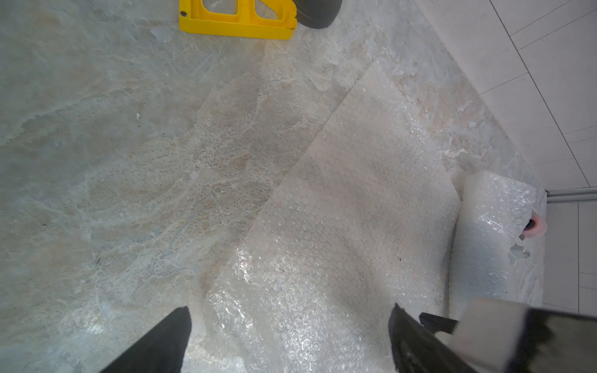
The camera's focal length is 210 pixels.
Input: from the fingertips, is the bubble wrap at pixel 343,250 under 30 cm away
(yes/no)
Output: yes
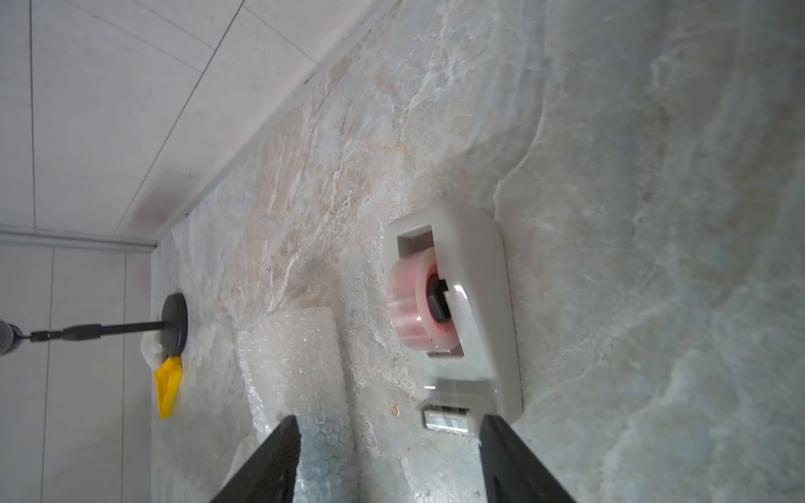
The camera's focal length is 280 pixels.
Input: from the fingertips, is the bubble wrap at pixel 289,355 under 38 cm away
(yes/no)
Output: yes
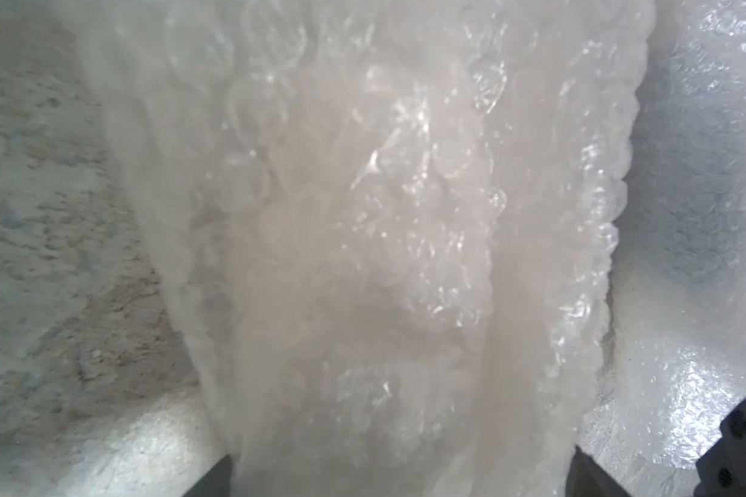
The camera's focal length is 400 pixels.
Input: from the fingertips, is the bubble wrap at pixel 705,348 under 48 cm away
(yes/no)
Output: yes
